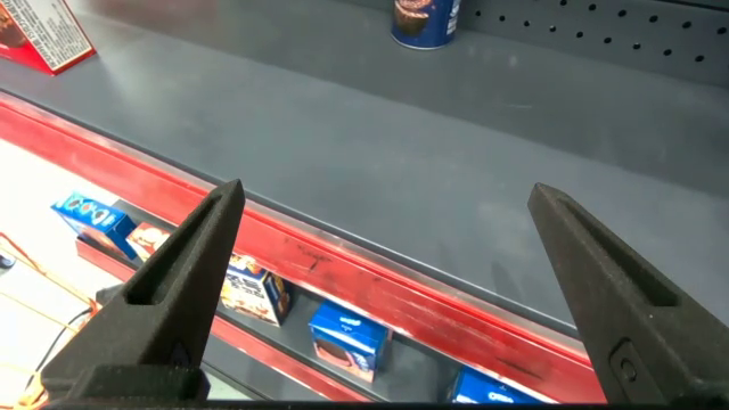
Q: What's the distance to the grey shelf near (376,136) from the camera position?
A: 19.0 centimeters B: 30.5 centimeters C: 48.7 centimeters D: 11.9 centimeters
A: B: 30.5 centimeters
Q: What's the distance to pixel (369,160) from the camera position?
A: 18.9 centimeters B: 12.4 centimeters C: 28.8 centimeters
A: C: 28.8 centimeters
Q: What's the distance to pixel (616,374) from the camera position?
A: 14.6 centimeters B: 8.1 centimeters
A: B: 8.1 centimeters
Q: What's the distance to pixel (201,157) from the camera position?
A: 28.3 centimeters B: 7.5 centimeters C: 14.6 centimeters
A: A: 28.3 centimeters
